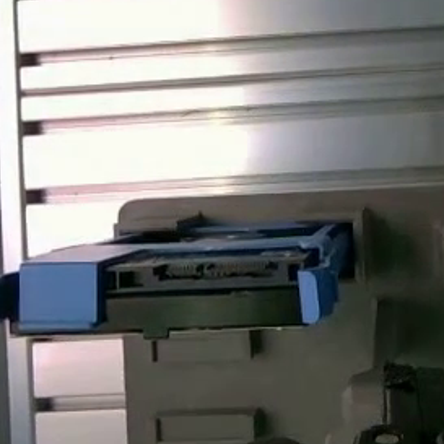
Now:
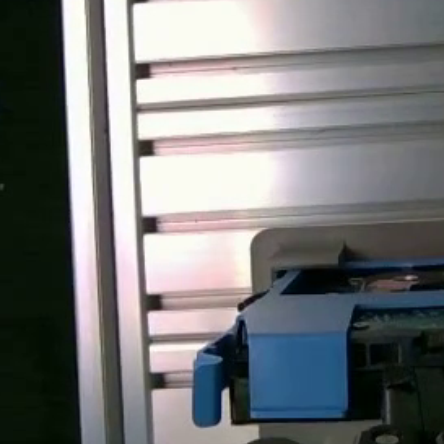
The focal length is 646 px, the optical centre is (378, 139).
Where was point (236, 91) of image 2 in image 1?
[110, 78]
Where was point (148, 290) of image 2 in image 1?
[31, 254]
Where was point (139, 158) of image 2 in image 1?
[23, 137]
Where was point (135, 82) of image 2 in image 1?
[20, 69]
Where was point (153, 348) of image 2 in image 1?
hidden
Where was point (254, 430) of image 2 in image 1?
[122, 378]
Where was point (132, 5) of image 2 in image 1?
[17, 1]
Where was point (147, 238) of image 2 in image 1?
[29, 208]
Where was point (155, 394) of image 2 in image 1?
[36, 347]
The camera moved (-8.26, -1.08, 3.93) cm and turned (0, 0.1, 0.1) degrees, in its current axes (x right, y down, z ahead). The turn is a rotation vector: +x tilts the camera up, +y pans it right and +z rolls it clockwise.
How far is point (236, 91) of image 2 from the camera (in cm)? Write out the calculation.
Match in image 1: (110, 78)
Lens distortion: small
Corrected for the turn = (110, 78) rotated by (0, -0.1, -0.1) degrees = (109, 78)
Disparity in x = 109 − 236 = -127 px
Pixels from centre = 109 − 378 = -269 px
Depth = (focal length × move right − pixels from centre × move ahead) ÷ disparity = (646 × (-8.26) − (-269) × 3.93) ÷ (-127) = (-5335.96 − (-1057.17)) ÷ (-127) = -4278.79 ÷ (-127) = 33.7 cm
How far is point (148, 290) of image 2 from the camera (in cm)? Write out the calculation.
Match in image 1: (31, 254)
Lens distortion: small
Corrected for the turn = (31, 254) rotated by (0, -0.1, -0.1) degrees = (30, 255)
Disparity in x = 30 − 148 = -118 px
Pixels from centre = 30 − 378 = -348 px
Depth = (focal length × move right − pixels from centre × move ahead) ÷ disparity = (646 × (-8.26) − (-348) × 3.93) ÷ (-118) = (-5335.96 − (-1367.64)) ÷ (-118) = -3968.32 ÷ (-118) = 33.6 cm
